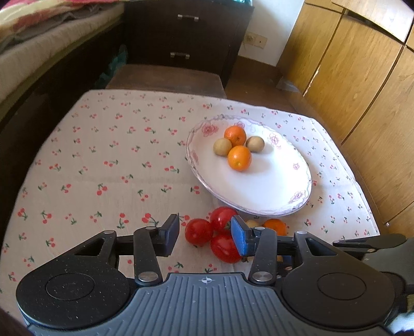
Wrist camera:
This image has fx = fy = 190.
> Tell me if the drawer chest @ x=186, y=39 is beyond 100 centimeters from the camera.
No.
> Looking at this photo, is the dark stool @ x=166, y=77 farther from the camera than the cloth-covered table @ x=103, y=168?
Yes.
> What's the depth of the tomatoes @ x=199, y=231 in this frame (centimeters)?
18.2 centimeters.
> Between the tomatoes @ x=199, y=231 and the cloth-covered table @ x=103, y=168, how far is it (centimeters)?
14.4 centimeters.
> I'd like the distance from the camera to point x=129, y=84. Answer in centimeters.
37.5 centimeters.
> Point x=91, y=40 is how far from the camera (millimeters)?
376 millimeters.
